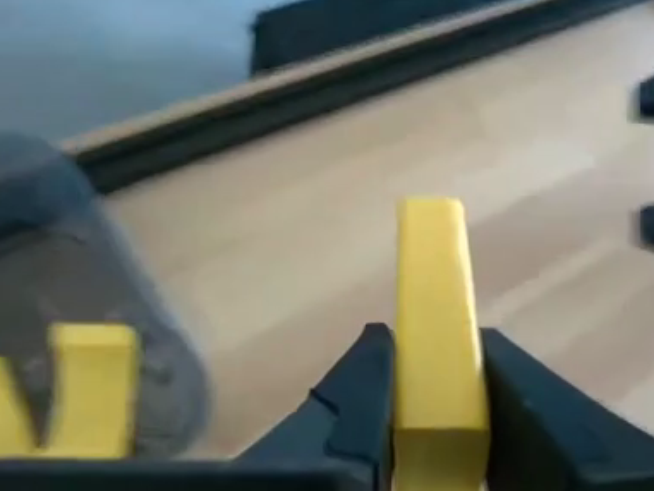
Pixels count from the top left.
quick q: pixel (519, 133) under 200 mm from the cam? Return a boolean.

false

How much distance separates the camera from pixel (157, 69)? Answer in a sentence.

The camera is separated from pixel (157, 69) by 1222 mm.

What's the distance from my viewpoint to pixel (402, 290)? Answer in a sentence.

Pixel (402, 290) lies at roughly 99 mm from the camera.

Which is farther out, pixel (210, 363) or the yellow block at (435, 340)? Answer in a sentence.

Between pixel (210, 363) and the yellow block at (435, 340), the more distant from the lens is pixel (210, 363).

Distance of pixel (157, 69) relative to the yellow block at (435, 340)? Answer in a sentence.

The yellow block at (435, 340) and pixel (157, 69) are 1254 mm apart.

From the camera's viewpoint, is pixel (534, 162) closer in than pixel (19, 452)? Return a boolean.

false

Looking at this photo, what's the depth of pixel (340, 208)? Answer in a sentence.

Relative to the camera, pixel (340, 208) sits at a depth of 328 mm.

How far apart are pixel (534, 162) and pixel (519, 133) in real space, point to point? Answer in a sentence.

The direct distance between pixel (534, 162) and pixel (519, 133) works out to 23 mm.

